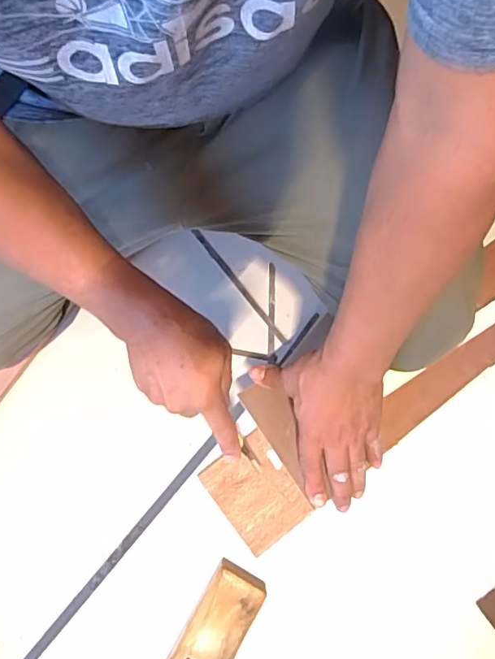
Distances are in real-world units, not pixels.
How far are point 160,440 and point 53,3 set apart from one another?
59.5cm

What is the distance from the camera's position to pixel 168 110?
36.1 centimetres

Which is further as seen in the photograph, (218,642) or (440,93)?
(218,642)

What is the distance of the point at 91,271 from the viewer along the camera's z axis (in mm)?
391

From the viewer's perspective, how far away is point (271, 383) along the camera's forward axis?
558 mm

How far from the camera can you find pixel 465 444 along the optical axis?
834mm

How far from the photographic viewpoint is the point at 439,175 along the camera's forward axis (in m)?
0.276

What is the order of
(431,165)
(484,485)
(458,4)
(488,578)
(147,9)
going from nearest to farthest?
(458,4)
(147,9)
(431,165)
(488,578)
(484,485)

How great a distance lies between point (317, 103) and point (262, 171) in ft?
0.253

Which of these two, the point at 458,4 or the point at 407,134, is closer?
the point at 458,4

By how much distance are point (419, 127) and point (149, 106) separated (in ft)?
0.581

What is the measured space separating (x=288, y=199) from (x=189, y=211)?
98 mm

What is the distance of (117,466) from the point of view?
0.738m

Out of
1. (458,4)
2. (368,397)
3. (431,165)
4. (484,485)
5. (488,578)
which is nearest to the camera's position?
(458,4)

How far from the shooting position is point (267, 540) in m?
0.563

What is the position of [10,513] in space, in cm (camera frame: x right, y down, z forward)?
(-32.3, 25.1, 69.9)

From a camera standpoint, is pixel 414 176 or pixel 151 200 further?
pixel 151 200

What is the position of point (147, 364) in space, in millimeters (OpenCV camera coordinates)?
(-87, 30, 448)

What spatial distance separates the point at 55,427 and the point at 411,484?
570 mm

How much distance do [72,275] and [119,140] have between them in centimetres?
16.9

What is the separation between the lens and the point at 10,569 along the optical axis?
0.687m

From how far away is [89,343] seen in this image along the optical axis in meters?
0.743

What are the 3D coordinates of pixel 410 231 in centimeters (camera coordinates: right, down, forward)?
(10.0, -6.0, 31.3)
